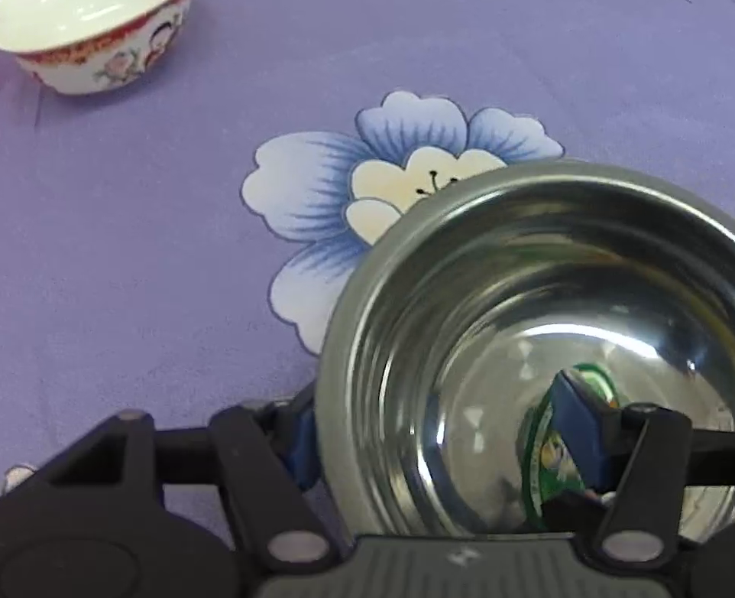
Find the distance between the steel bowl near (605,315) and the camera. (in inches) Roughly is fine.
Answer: Maybe 7 inches.
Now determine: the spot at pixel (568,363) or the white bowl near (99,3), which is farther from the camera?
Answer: The more distant is the white bowl near (99,3).
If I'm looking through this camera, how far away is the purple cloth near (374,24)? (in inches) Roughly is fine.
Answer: I'd estimate 11 inches.
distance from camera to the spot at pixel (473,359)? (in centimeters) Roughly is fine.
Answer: The depth is 16 centimeters.
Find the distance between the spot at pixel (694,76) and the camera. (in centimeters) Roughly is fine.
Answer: About 26 centimeters.
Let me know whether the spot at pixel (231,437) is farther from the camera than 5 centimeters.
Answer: yes
